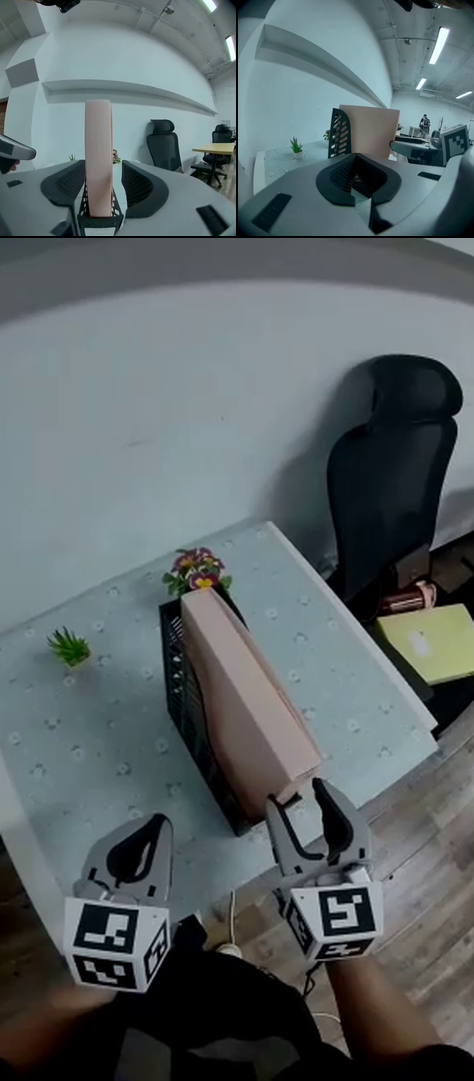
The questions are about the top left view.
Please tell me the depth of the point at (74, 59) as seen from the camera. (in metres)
0.584 m
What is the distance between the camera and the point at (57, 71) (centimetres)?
51.5 cm
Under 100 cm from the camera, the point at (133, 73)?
yes
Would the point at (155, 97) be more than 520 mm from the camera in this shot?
yes
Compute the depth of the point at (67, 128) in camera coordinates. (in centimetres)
60.3 cm
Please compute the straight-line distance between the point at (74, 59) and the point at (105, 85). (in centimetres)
42.1 cm
